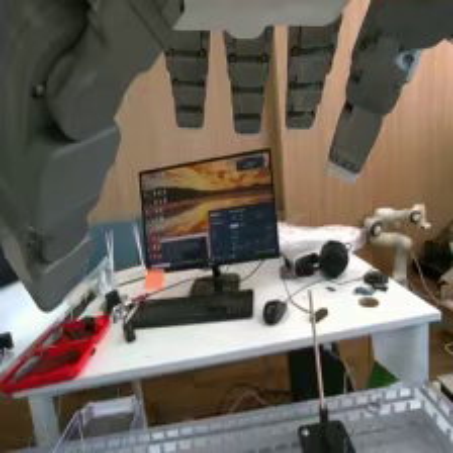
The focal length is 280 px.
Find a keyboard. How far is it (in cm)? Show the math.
Location: (227, 306)
Edge pixels: (131, 316), (252, 304)
Apparent span = √((252 - 131)² + (316 - 304)²) = 122 px
True span ≈ 41.8 cm
Distance from the camera = focal length · true span / apparent span = 280 · 41.8 / 122 = 95.9 cm
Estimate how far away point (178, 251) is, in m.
1.099
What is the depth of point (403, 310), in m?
0.778
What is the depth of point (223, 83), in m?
2.562
